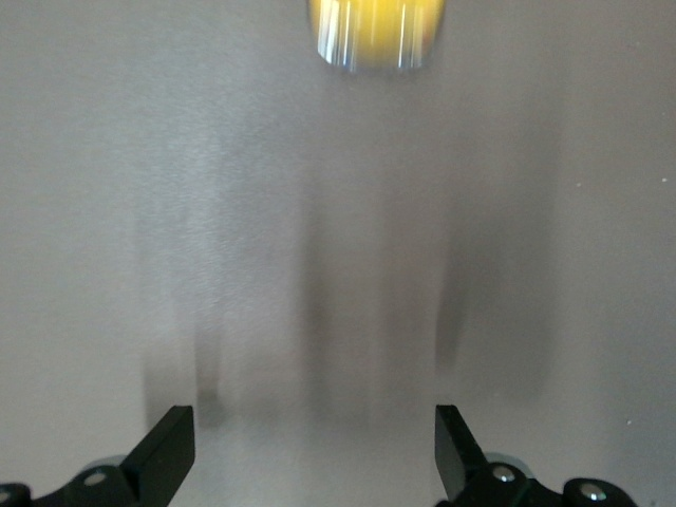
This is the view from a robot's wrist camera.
- What's the straight distance from the car located at (375, 32) over to point (174, 345)?
- About 13.9 cm, straight-line.
- Estimate how far from the lens point (482, 284) is.
- About 16.2 cm.
- How far does point (414, 392) lie from the point of view of this shot?
- Somewhere near 16.5 cm.
- Point (438, 492) or the car located at (375, 32), farther from camera?
- I'd go with point (438, 492).
- Can you tell how far point (435, 146) is from the camera?
- Roughly 15.5 cm from the viewpoint.
- What's the camera's distance to point (5, 361)?
- It's about 15.3 cm away.
- Estimate depth: point (643, 143).
- It's about 16.1 cm away.
